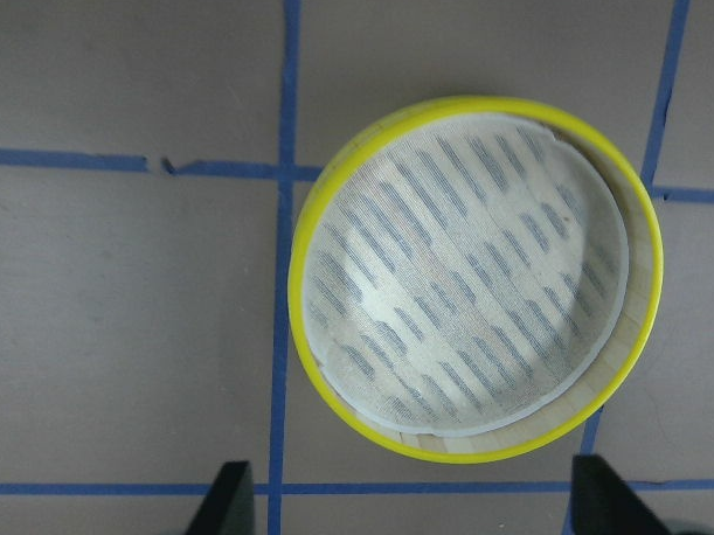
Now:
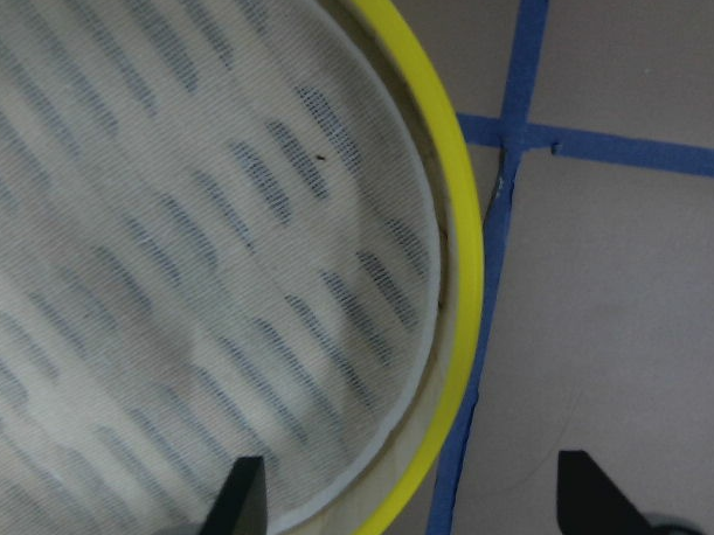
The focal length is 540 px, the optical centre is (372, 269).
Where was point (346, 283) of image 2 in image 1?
[574, 278]
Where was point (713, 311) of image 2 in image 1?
out of view
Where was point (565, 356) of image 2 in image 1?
[668, 304]
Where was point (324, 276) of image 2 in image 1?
[563, 276]
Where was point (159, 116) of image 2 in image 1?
[489, 205]
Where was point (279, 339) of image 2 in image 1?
[539, 309]
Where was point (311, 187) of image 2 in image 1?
[560, 233]
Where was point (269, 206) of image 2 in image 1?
[539, 244]
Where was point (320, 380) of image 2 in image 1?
[558, 328]
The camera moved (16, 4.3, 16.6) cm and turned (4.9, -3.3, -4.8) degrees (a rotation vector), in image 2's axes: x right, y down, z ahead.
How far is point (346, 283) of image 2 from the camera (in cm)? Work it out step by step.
In image 1: (574, 278)
Lens distortion: small
Without the rotation = (574, 278) rotated by (-4.9, 3.3, 4.8) degrees = (608, 344)
Shift in x = 608 - 346 = 262 px
Pixels from centre = 608 - 372 = 236 px
Depth = (focal length * move right - pixels from centre * move ahead) / shift = (540 * 16 - 236 * 16.6) / 262 = (8640 - 3917.6) / 262 = 4722.4 / 262 = 18.0 cm
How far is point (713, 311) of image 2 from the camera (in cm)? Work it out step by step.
In image 1: out of view, so can't triangulate
Depth by eye ≈ 20.9 cm
